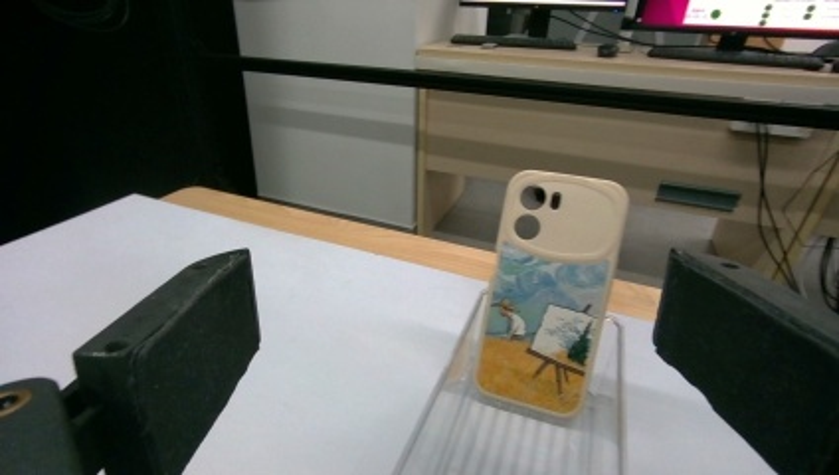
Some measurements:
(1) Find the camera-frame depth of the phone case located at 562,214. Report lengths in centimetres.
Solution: 29.3
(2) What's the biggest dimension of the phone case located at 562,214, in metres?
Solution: 0.164
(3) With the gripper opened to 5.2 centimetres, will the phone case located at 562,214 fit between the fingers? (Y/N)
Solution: N
